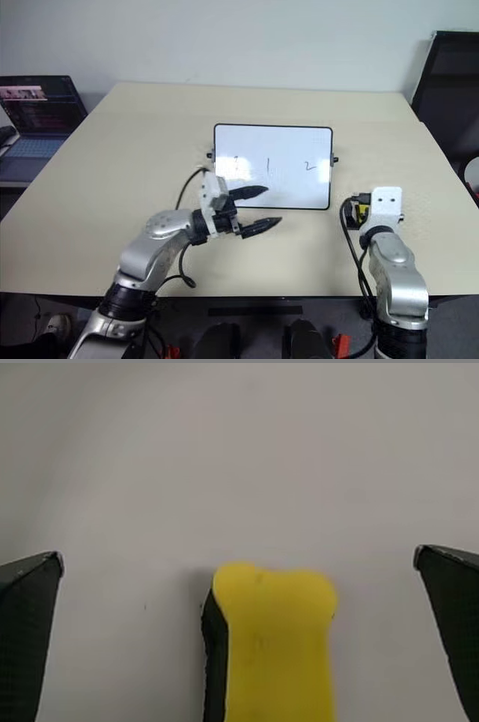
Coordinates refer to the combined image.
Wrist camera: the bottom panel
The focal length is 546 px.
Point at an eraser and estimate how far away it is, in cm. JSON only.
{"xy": [273, 702], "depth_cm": 15.2}
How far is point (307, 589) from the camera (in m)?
0.170
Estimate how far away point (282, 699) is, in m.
0.153
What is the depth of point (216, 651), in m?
0.161
